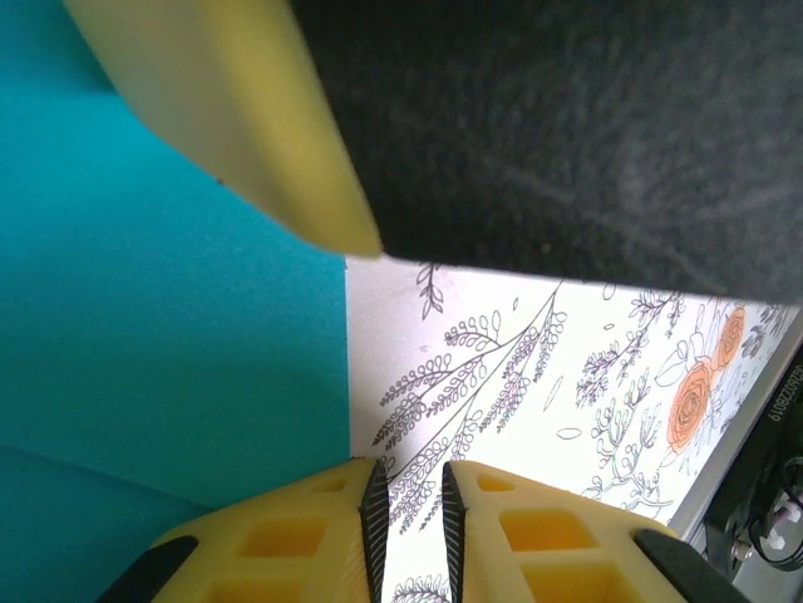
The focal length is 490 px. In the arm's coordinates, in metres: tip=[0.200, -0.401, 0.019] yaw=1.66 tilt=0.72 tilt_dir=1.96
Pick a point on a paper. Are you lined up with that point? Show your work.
Paper: at (600, 392)
Spot straight below the gripper: (397, 469)
Error right in the picture ≈ 0.078 m
Error up in the picture ≈ -0.008 m (measured in the arm's xy plane; from this camera angle, the point appears above the landing spot)
Picture right, in the arm's axes = (cos(yaw), sin(yaw)) = (cos(1.66), sin(1.66)) = (-0.089, 0.996)
Picture up, in the arm's axes = (-sin(yaw), cos(yaw)) = (-0.996, -0.089)
Move = error right × picture right + error up × picture up = 0.078 × (-0.089, 0.996) + (-0.008) × (-0.996, -0.089) = (0.001, 0.078) m
Target = tip + move = (0.200, -0.401) + (0.001, 0.078) = (0.201, -0.323) m
Distance to move = √(0.001² + 0.078²) = 0.078 m
Lined up (within 0.02 m)? 0.078 ≥ 0.02, so no
